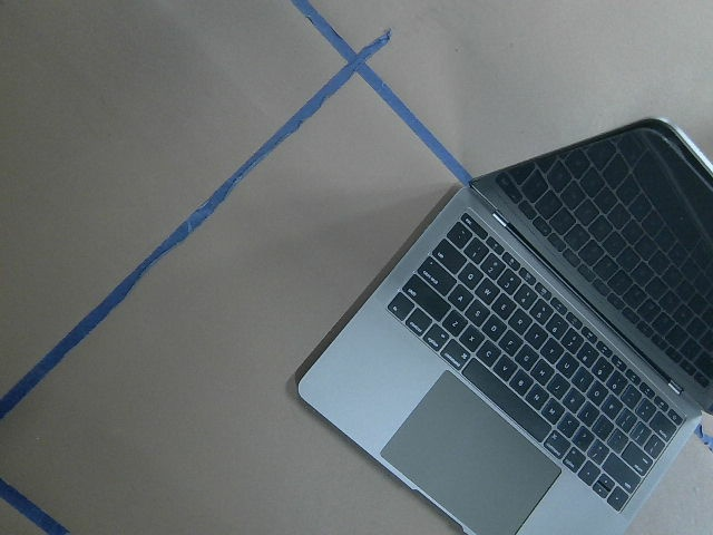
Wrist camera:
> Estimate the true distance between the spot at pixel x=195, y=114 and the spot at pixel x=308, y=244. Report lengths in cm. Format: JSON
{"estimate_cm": 12.6}
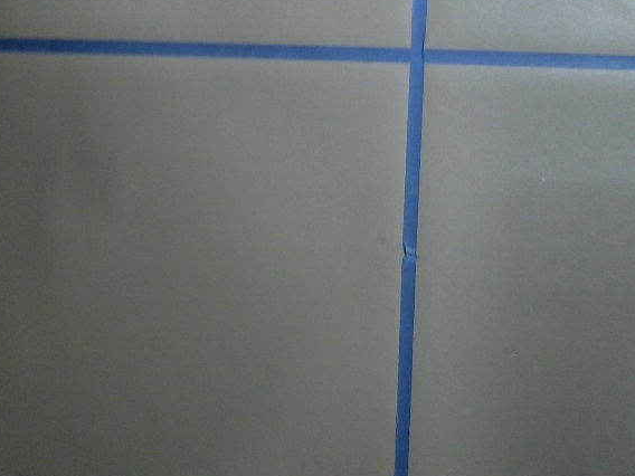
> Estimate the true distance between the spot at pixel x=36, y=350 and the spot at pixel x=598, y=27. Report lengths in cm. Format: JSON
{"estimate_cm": 45.4}
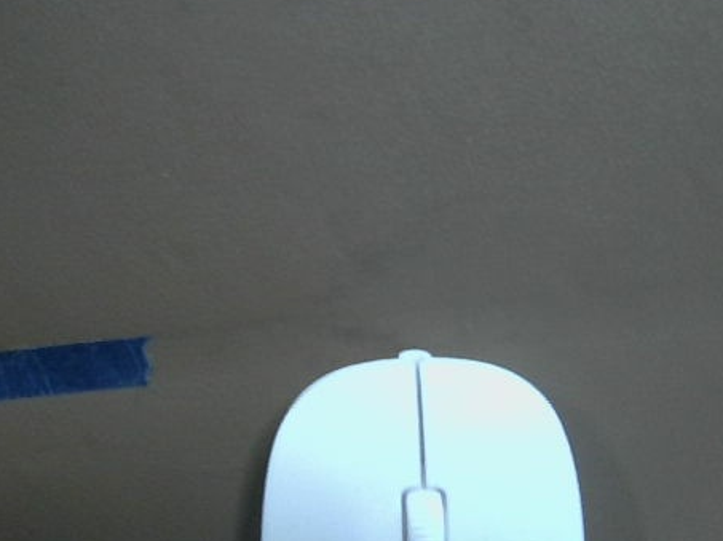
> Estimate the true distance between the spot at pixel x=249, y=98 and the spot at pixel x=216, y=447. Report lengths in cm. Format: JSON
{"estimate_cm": 6.8}
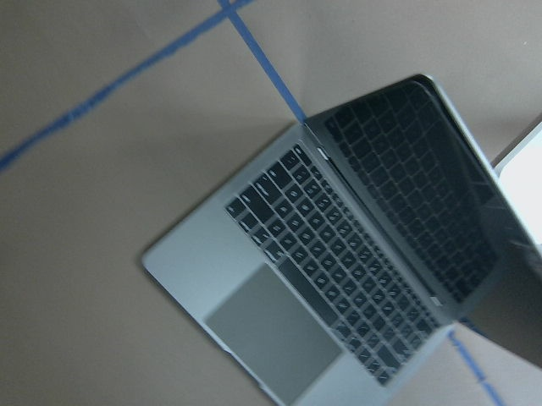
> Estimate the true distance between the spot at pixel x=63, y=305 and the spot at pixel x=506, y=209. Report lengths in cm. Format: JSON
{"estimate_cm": 36.5}
